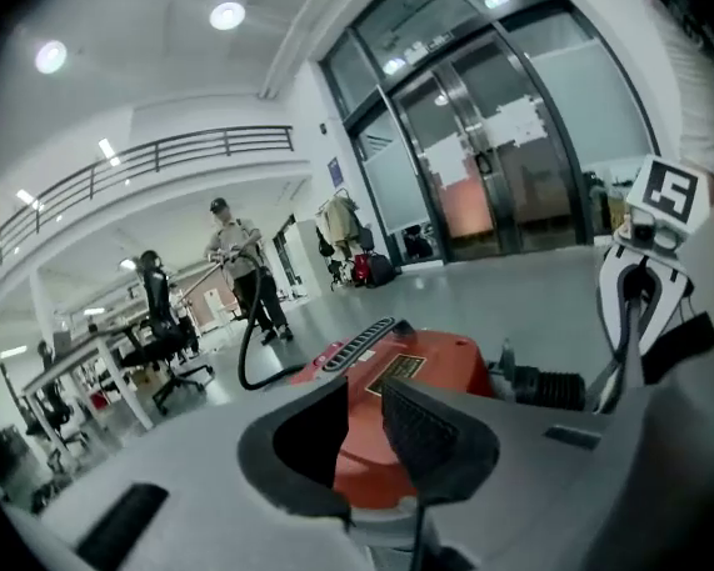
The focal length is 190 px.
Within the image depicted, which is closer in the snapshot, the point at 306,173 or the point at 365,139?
the point at 365,139

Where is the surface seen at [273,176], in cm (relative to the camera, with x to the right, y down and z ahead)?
(-158.9, -203.9, 311.6)

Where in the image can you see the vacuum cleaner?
(430, 360)

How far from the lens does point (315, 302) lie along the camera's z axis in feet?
10.609

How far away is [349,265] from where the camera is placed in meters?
3.250

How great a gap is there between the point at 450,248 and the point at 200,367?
3.273 meters

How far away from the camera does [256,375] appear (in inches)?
49.28

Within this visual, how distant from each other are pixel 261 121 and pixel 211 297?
654.5 cm

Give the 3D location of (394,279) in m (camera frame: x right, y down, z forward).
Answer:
(0.557, -0.094, 2.759)

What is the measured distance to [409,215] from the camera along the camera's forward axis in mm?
2717

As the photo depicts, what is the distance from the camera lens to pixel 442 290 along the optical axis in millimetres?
1609

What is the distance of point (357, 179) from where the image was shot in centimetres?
290.5

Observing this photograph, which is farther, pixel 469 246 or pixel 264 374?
pixel 469 246

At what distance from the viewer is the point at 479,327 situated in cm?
86.8

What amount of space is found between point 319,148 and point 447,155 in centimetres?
238.1

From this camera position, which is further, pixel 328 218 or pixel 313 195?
pixel 313 195

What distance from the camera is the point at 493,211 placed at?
70.31 inches

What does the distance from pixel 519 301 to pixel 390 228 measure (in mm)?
2465
